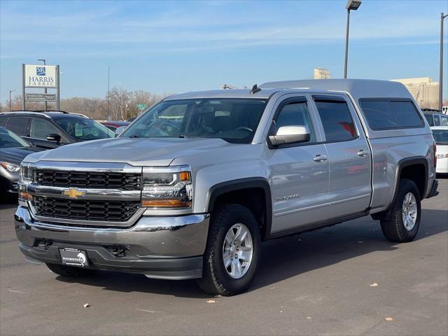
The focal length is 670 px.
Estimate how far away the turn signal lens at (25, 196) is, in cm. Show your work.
Opposite edges: (18, 194), (32, 197)
Actual size ≈ 13.4 cm
Size in pixels = sqrt((32 - 18)^2 + (197 - 194)^2) = 14 px
Distance from the camera = focal length * actual size / size in pixels = 670 * 13.4 / 14 = 641.3 cm
